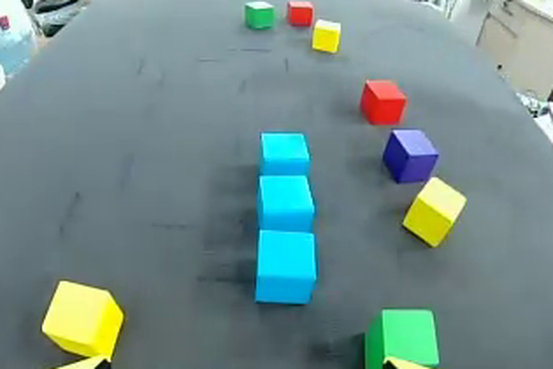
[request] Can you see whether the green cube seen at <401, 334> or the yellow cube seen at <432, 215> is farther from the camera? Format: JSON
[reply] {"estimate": "yellow cube"}
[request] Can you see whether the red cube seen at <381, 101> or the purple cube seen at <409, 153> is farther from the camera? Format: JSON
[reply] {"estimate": "red cube"}
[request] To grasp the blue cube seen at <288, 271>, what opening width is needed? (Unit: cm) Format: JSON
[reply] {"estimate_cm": 3.0}
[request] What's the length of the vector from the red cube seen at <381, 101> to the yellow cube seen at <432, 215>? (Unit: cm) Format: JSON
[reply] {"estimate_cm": 13.3}
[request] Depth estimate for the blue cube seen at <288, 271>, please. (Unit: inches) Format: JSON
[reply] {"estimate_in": 7.5}
